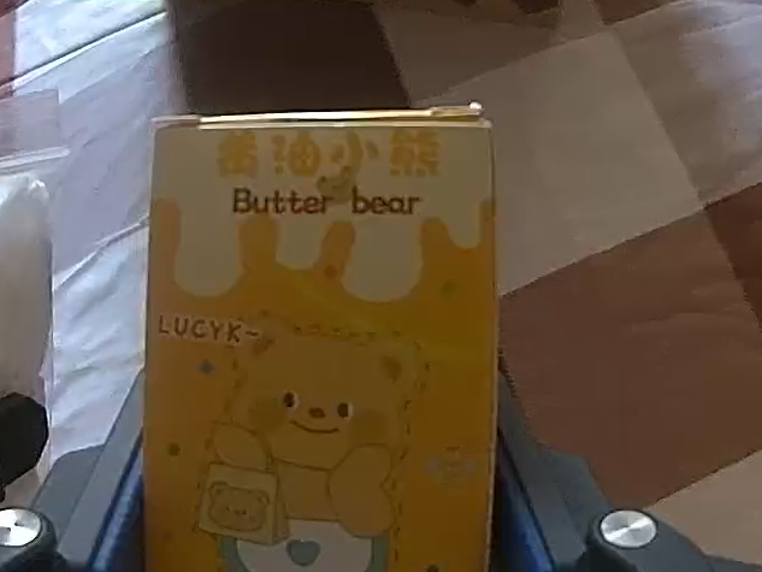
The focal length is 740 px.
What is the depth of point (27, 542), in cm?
7.4
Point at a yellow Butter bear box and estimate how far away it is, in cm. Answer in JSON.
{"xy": [322, 305], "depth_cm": 9.2}
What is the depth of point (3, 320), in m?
0.149
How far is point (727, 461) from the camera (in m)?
0.241
